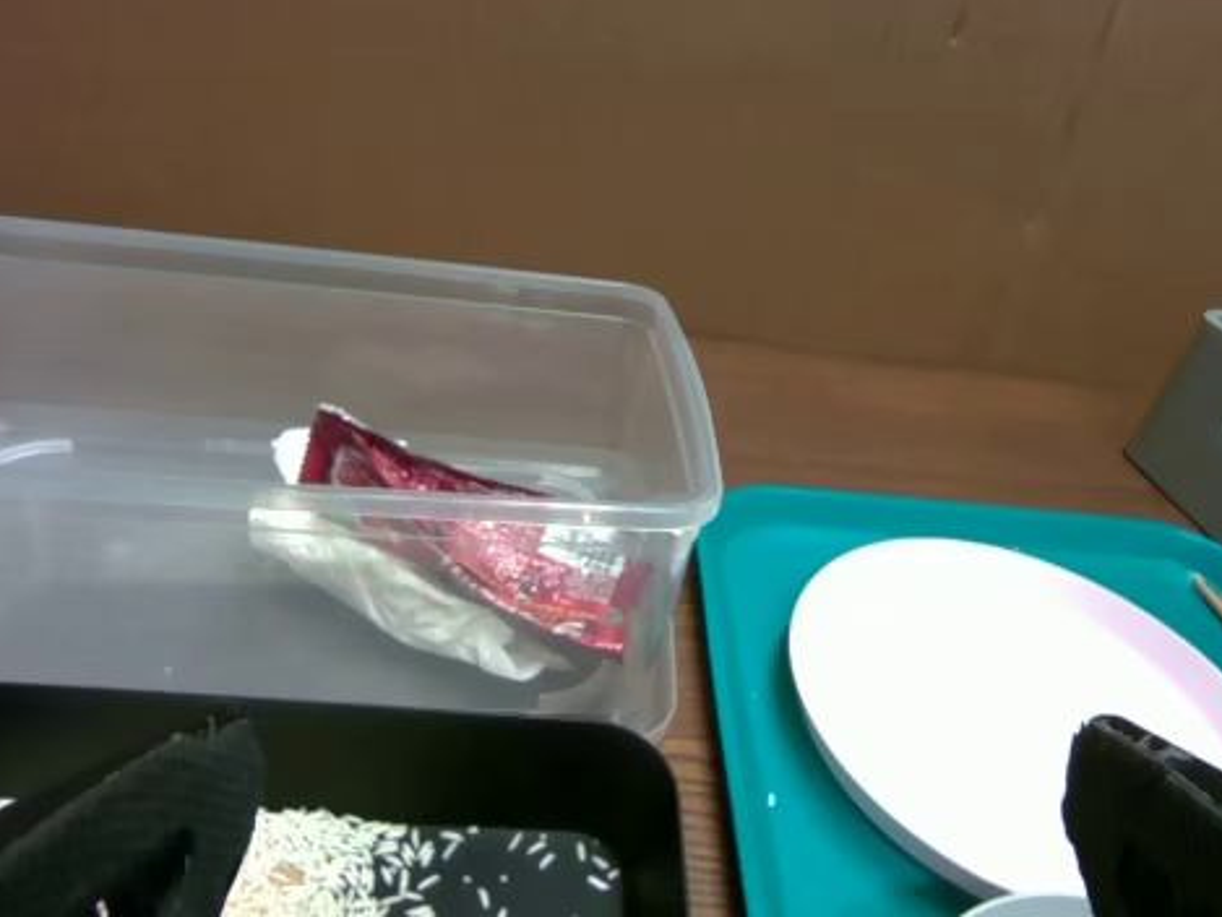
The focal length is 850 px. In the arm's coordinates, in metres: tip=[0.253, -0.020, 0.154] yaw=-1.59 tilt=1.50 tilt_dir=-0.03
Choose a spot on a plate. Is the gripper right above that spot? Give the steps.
Plate: pixel (967, 647)
Spot straight below the gripper: below the picture
Error right in the picture ≈ 0.157 m
Error up in the picture ≈ 0.205 m
Picture right, in the arm's axes = (cos(yaw), sin(yaw)) = (cos(-1.59), sin(-1.59)) = (-0.019, -1.000)
Picture up, in the arm's axes = (-sin(yaw), cos(yaw)) = (1.000, -0.019)
Move = error right * picture right + error up * picture up = 0.157 * (-0.019, -1.000) + 0.205 * (1.000, -0.019) = (0.202, -0.161) m
Target = tip + move = (0.253, -0.020) + (0.202, -0.161) = (0.455, -0.181) m
Length of the move = sqrt(0.202^2 + (-0.161)^2) = 0.258 m
Lined up (within 0.02 m)? 0.258 >= 0.02, so no
